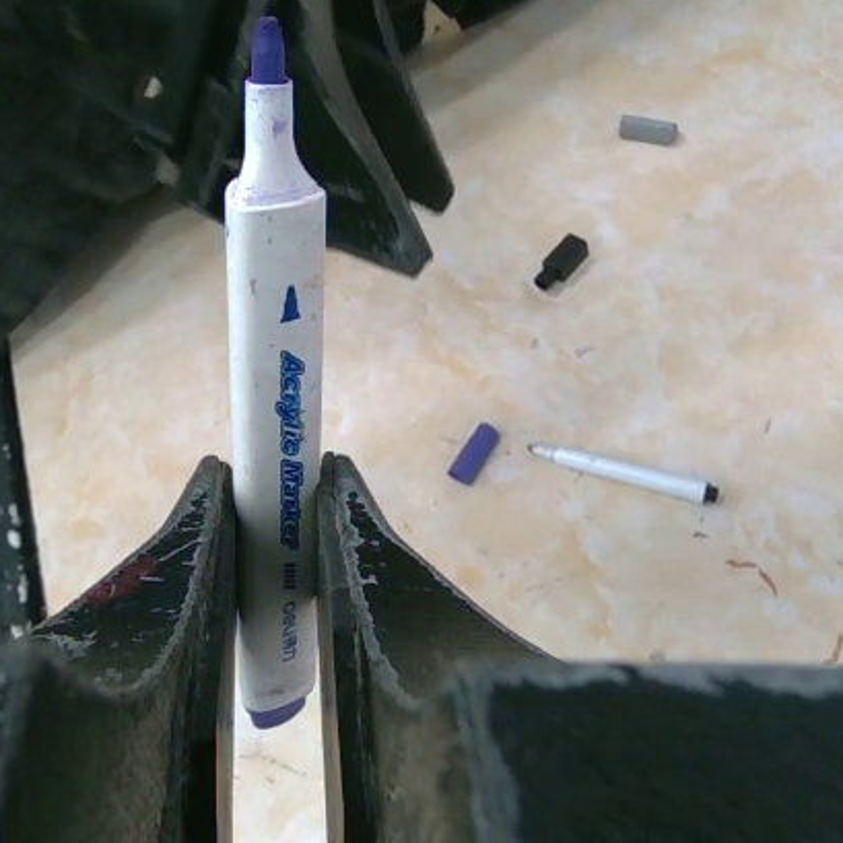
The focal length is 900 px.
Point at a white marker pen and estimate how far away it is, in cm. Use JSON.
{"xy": [275, 203], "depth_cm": 10.5}
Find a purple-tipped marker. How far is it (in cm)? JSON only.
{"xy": [268, 40], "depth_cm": 10.5}
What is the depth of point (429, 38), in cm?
60.3
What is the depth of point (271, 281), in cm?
11.0
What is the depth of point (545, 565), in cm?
39.9
